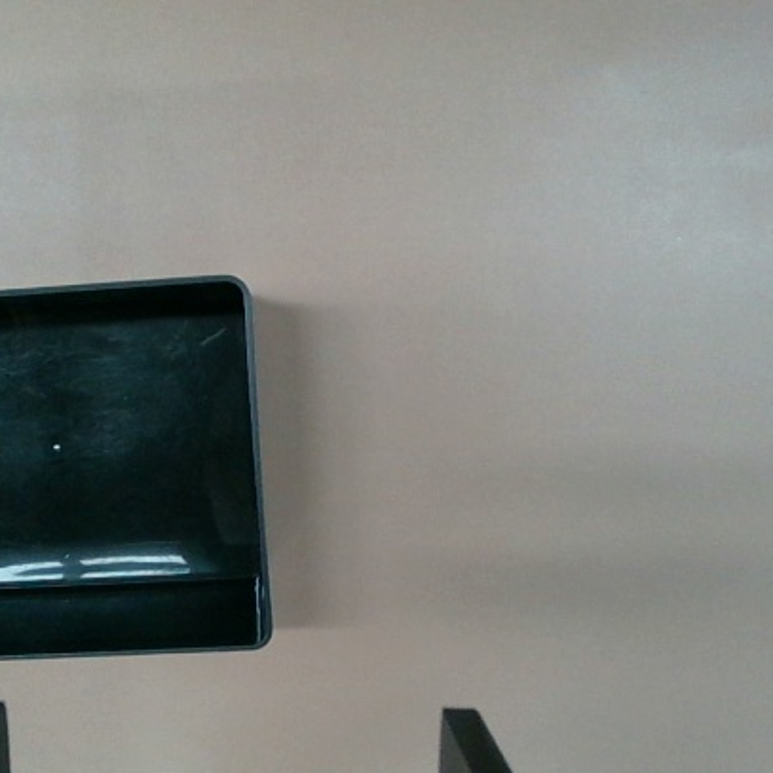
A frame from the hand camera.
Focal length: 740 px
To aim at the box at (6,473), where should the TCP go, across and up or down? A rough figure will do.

left: 0.19 metres, up: 0.00 metres

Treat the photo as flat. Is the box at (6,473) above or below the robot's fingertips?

above

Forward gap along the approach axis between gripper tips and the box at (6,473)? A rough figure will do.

0.39 metres

